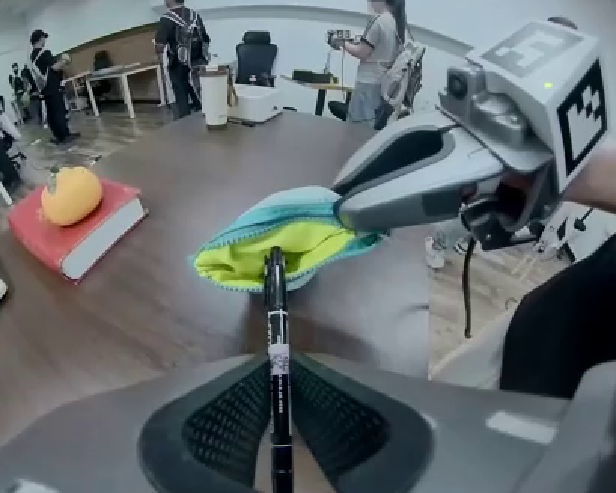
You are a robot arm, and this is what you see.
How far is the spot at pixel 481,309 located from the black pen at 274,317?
Approximately 68.7 inches
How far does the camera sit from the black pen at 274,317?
Approximately 5.0 inches
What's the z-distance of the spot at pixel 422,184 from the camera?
Approximately 4.8 inches
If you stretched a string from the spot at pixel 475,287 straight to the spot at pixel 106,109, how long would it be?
Approximately 239.2 inches
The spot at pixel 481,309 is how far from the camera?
Approximately 52.7 inches
